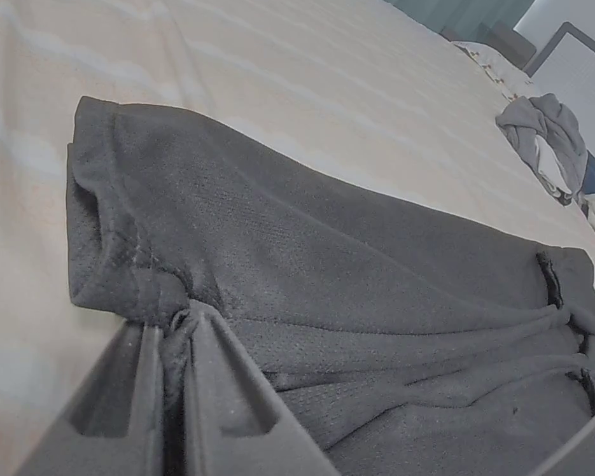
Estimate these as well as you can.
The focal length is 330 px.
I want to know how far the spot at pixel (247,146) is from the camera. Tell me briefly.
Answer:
Estimated at 15.0 cm.
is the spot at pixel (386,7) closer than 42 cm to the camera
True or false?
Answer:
False
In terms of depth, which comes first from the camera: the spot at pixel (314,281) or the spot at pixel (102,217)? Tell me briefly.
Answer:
The spot at pixel (102,217) is nearer the lens.
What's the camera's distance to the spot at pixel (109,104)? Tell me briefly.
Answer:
That's 12.6 cm.
